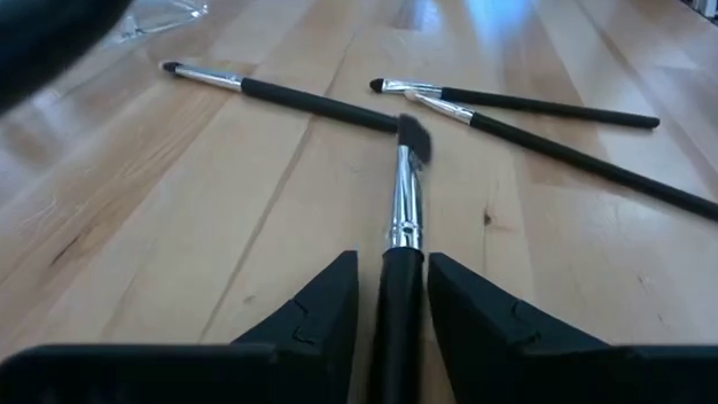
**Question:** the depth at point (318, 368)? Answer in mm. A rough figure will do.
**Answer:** 53

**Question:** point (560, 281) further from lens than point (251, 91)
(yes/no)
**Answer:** no

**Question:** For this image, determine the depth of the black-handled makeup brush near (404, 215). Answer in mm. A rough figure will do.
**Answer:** 125

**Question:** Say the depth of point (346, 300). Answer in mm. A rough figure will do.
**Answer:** 77

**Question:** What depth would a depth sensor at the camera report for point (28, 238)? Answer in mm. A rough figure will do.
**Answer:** 122

